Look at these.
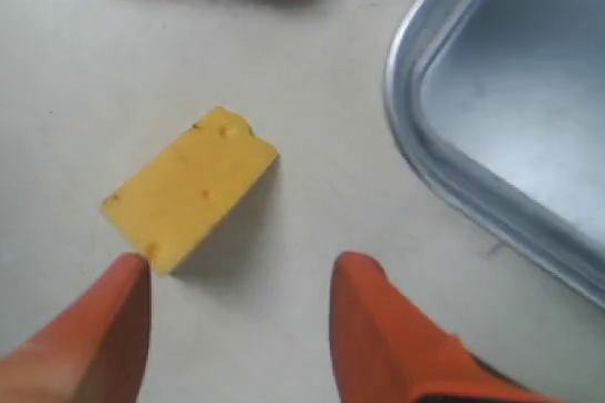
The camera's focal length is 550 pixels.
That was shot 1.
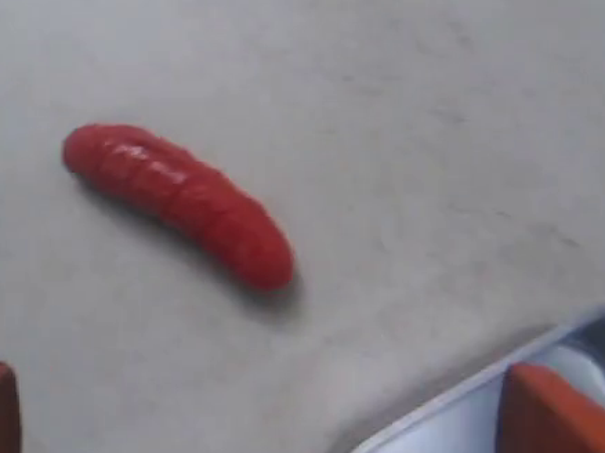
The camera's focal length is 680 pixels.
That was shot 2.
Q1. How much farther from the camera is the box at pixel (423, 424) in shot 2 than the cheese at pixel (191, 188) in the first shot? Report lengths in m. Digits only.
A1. 0.052

